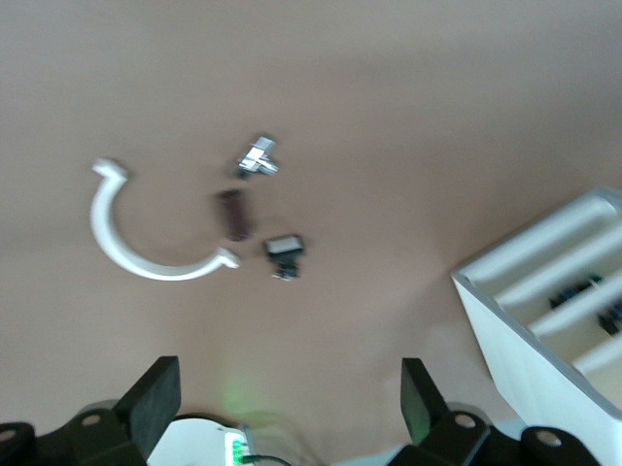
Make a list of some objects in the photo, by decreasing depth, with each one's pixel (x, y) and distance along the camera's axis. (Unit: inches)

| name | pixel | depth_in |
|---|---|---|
| black electronic component | [593, 280] | 22.3 |
| black electronic component | [284, 251] | 19.8 |
| dark brown cylinder | [231, 201] | 18.2 |
| silver metal part | [258, 159] | 17.7 |
| white curved plastic part | [103, 227] | 17.6 |
| white compartment box | [558, 367] | 16.8 |

